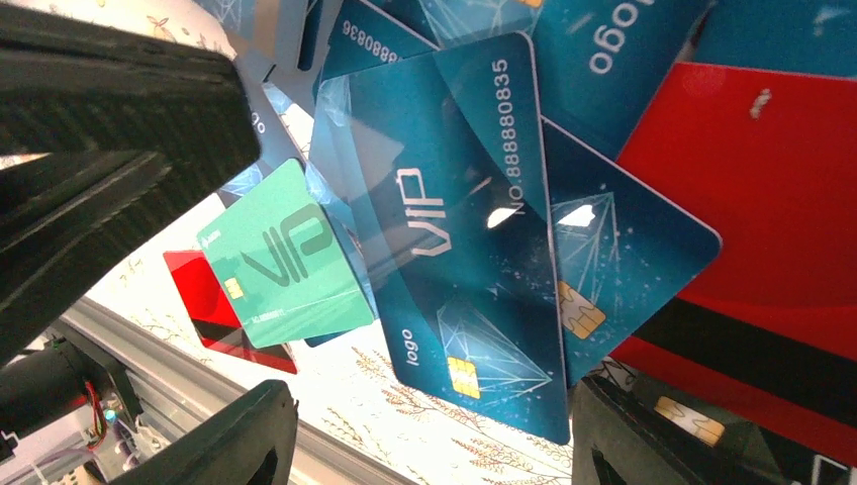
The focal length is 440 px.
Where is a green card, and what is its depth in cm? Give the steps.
Position in the image: (293, 290)
Endpoints: (245, 195), (315, 335)
Span in the image = sqrt((315 - 245)^2 + (335 - 195)^2) = 157 px
Actual span ≈ 5.3 cm
Distance = focal length * actual span / span in the image = 440 * 5.3 / 157 = 14.9 cm
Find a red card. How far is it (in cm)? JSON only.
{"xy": [215, 320], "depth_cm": 20.2}
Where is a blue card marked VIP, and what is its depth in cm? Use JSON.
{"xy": [635, 247], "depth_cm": 7.4}
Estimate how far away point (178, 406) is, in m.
0.294
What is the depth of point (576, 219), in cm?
7.7
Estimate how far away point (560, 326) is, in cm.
8.7
